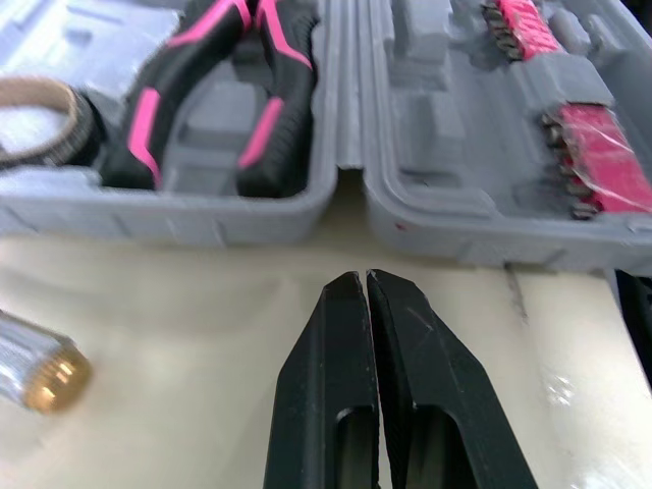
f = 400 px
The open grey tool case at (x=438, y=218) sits 10 cm from the camera.
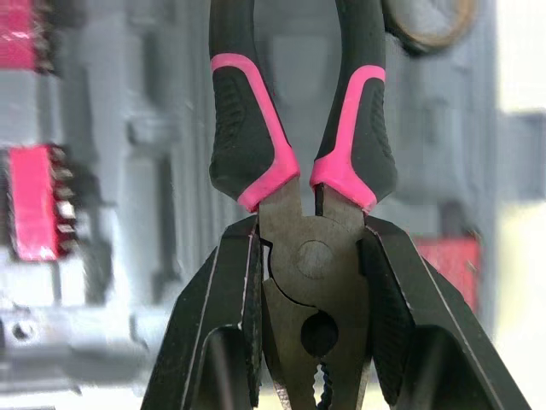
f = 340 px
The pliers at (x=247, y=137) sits 8 cm from the camera.
